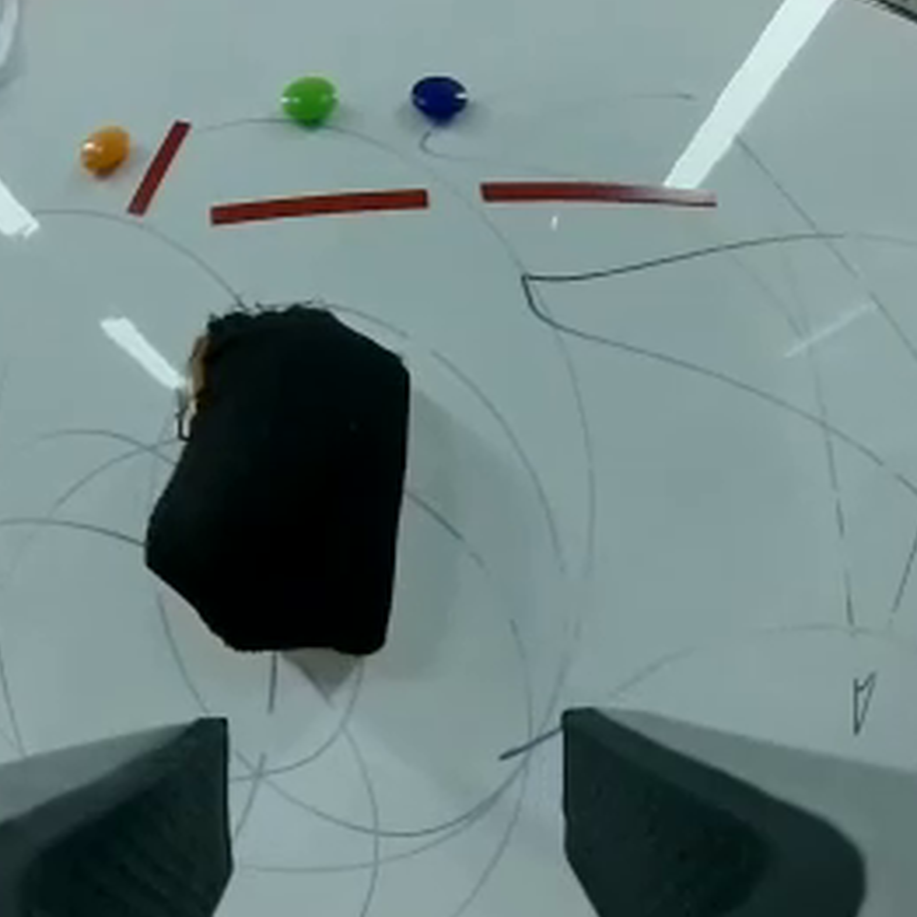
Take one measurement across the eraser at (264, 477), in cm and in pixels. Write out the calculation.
Real size ≈ 7.2 cm
Endpoints: (177, 468), (403, 493)
Size in the image = √((403 - 177)² + (493 - 468)²) = 227 px
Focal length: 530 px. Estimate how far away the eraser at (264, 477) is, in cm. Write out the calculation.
Depth = focal length × real size / size in the image = 530 × 7.2 / 227 = 16.8 cm
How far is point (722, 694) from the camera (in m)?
0.20
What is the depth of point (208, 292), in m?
0.23
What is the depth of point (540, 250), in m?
0.23
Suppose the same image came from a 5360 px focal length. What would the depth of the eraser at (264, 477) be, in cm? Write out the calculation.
Depth = focal length × real size / size in the image = 5360 × 7.2 / 227 = 170.0 cm
